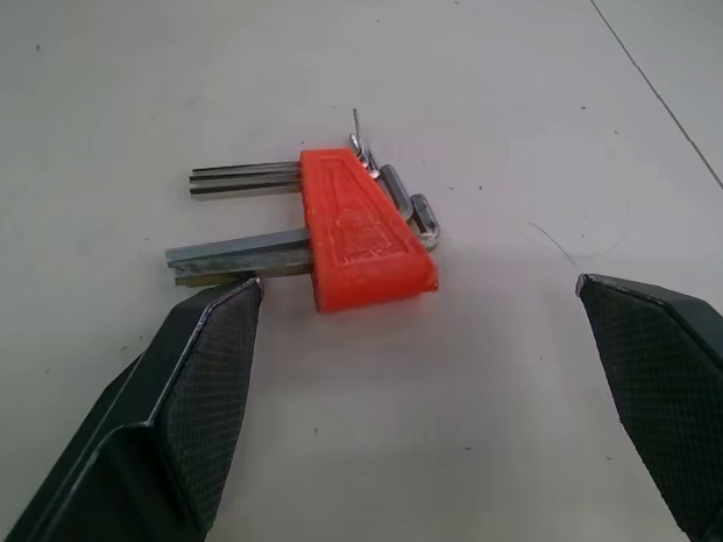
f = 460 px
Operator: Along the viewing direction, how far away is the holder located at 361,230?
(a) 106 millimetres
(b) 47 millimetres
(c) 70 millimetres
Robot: a
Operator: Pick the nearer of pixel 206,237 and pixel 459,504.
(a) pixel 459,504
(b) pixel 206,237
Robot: a
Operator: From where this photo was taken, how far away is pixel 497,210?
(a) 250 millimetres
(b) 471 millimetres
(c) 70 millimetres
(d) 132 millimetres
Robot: d
